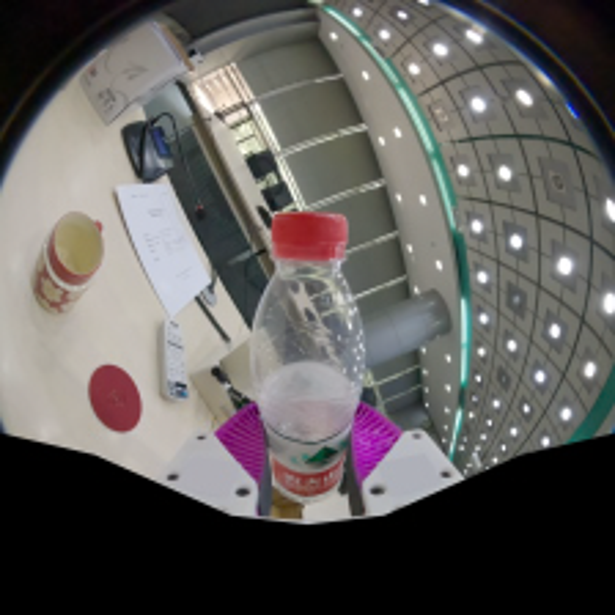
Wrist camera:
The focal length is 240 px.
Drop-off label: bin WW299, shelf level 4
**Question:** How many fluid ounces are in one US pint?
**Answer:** There are 16 US fluid ounces in one US pint.

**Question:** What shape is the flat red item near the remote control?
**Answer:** It is round, like a disc.

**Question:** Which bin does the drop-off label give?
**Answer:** WW299

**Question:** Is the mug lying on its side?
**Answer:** No, the mug is standing upright.

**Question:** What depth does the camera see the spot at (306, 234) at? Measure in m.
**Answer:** 0.08 m

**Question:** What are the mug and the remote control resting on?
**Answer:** A pale table

